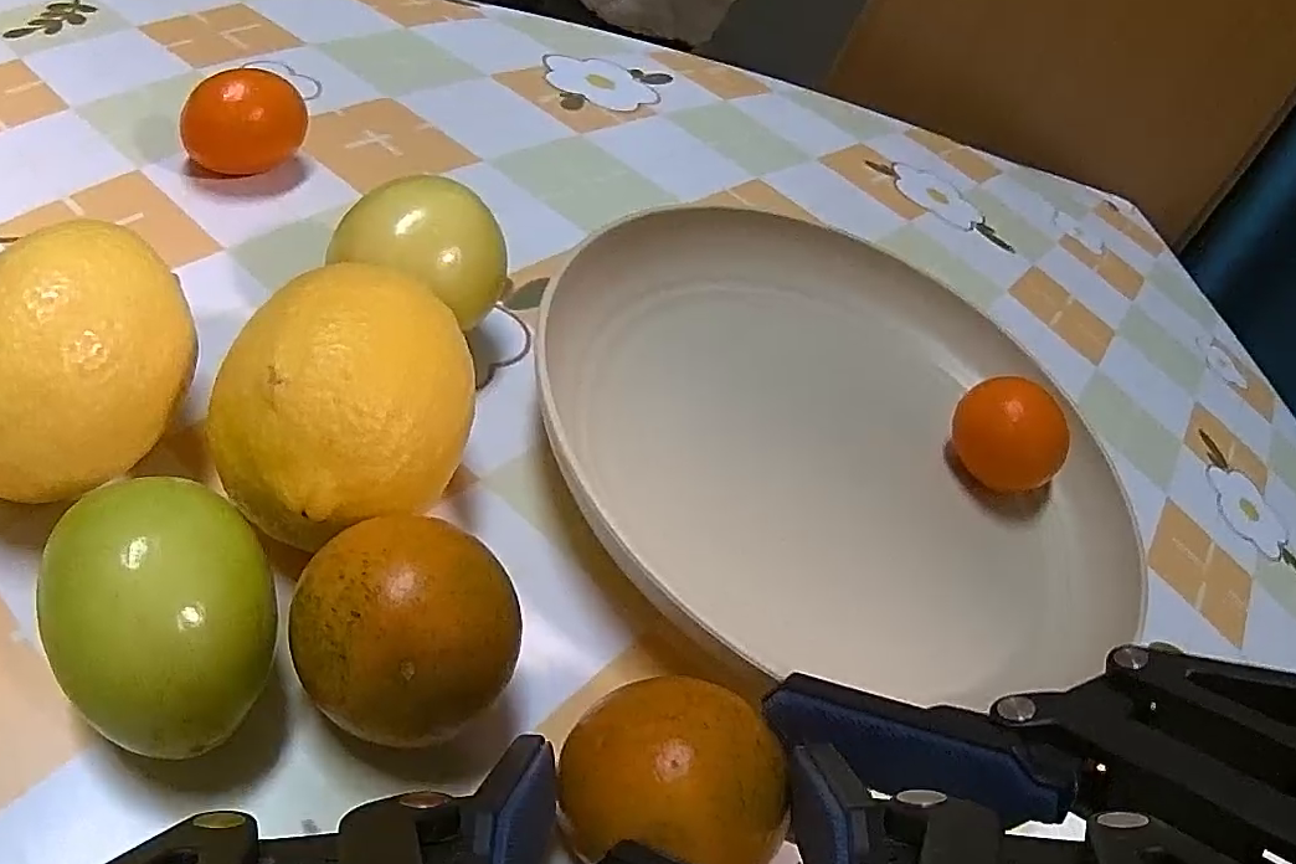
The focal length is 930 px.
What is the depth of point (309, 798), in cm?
16.2
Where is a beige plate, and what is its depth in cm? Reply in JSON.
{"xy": [747, 381], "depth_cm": 27.6}
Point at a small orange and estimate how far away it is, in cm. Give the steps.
Location: (1009, 426)
Edge pixels: (1010, 376), (1010, 492)
Span in pixels = 492 − 376 = 116 px
Physical span ≈ 3.6 cm
Distance from the camera = focal length × physical span ÷ span in pixels = 930 × 3.6 ÷ 116 = 28.9 cm
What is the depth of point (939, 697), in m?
0.228
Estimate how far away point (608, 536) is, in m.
0.195
